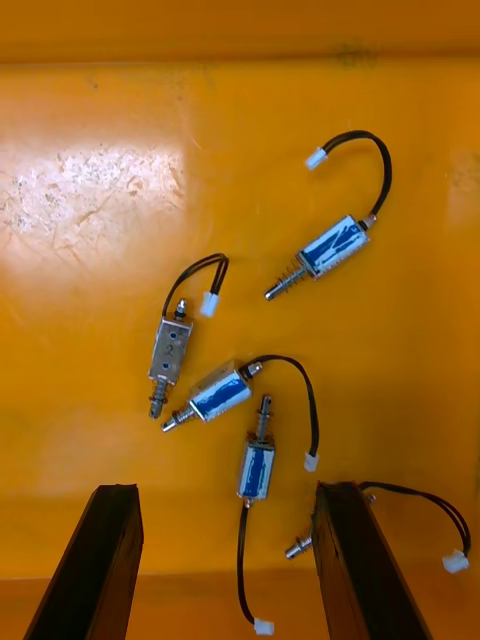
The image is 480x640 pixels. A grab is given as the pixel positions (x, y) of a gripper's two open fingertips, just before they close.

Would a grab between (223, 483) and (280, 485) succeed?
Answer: Yes

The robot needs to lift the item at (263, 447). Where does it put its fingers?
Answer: [[202, 458], [305, 474]]

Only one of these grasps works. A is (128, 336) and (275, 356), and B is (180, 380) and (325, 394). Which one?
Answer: B

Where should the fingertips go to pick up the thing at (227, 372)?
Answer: [[166, 384], [335, 400]]

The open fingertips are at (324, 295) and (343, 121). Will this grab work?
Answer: Yes

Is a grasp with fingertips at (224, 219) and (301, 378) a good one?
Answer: No

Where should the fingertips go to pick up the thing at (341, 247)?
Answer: [[326, 121], [337, 294]]

